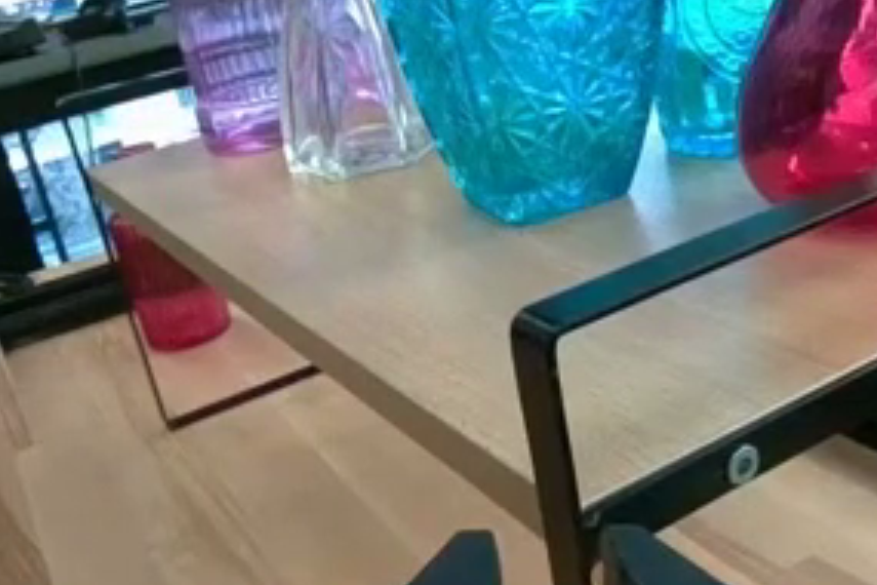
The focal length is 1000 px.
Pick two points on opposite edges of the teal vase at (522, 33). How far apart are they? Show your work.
True size ≈ 7.7 cm
Endpoints: (392, 33), (660, 33)
Size in the image = 660 - 392 = 268 px
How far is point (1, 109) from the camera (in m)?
1.028
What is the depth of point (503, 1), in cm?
25.7
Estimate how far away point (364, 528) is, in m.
0.437
